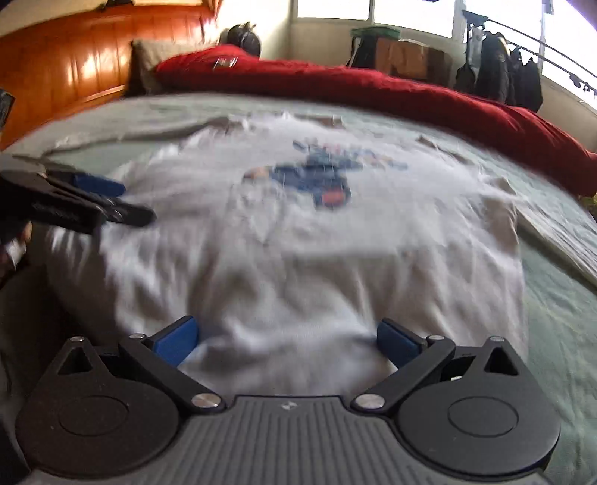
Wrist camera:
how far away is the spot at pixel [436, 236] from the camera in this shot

About 21.0 cm

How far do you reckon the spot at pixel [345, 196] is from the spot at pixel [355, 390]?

About 17.5 cm

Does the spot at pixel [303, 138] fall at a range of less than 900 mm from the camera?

Yes

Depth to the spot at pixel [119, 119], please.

About 56.1 cm

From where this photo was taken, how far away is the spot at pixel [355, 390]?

About 12.6 cm

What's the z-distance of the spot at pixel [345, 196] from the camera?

About 25.0 cm

